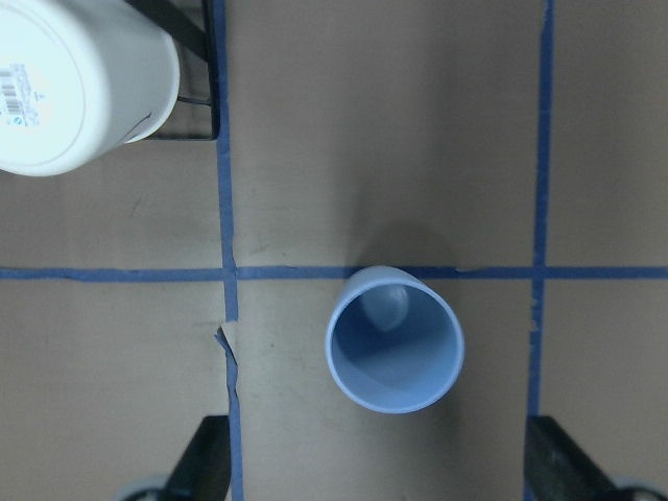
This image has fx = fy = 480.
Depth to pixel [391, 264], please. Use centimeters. 37.5 cm
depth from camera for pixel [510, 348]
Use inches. 15.2 in
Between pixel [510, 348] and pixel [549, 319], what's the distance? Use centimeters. 3.8 cm
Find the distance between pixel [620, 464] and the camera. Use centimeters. 40.0 cm
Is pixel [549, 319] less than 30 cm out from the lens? no
